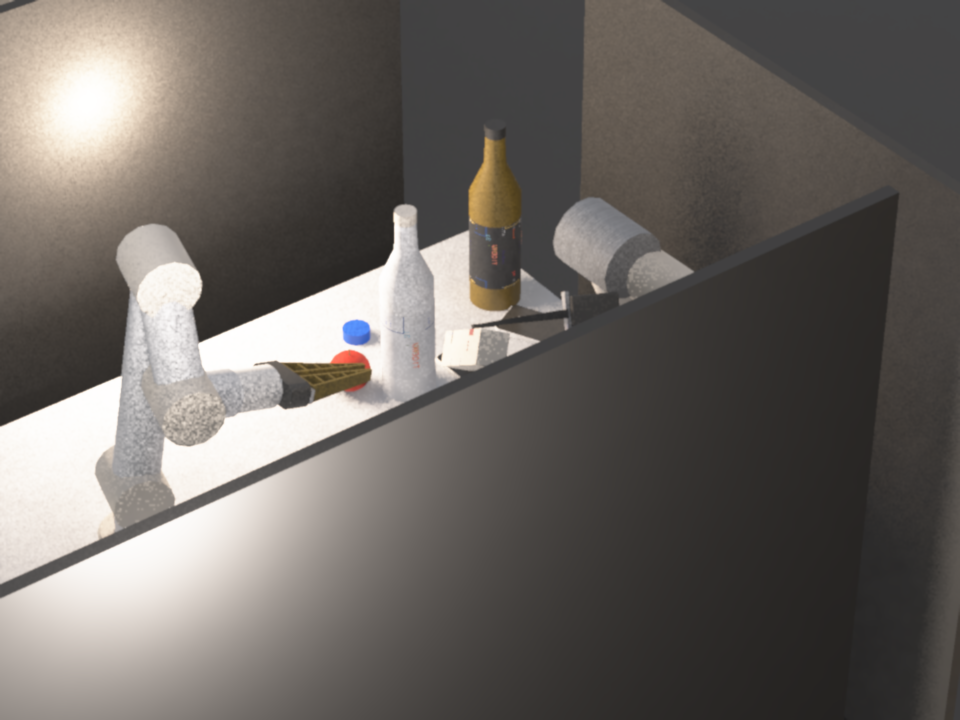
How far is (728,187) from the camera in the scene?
4.160 metres

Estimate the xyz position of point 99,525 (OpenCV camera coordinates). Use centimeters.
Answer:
(-50.2, 21.8, 377.8)

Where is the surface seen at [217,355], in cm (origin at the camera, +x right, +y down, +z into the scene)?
(-37.8, -0.6, 412.2)

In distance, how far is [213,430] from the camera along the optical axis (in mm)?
3561

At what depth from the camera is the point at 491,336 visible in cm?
360.1

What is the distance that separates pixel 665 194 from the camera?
4.304 m

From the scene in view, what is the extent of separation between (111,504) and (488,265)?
749mm

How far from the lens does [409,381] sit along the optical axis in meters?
4.013

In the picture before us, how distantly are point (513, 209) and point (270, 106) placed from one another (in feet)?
1.396

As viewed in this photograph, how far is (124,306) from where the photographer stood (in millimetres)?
4291

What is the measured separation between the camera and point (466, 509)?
3.291m

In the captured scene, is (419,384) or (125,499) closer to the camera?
(125,499)

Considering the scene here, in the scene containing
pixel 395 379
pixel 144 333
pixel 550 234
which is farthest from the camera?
pixel 550 234

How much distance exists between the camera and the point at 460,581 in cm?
335.2

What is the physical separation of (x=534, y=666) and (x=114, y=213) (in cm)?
107.2

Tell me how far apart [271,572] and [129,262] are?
0.557 m

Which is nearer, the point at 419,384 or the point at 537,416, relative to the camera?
the point at 537,416
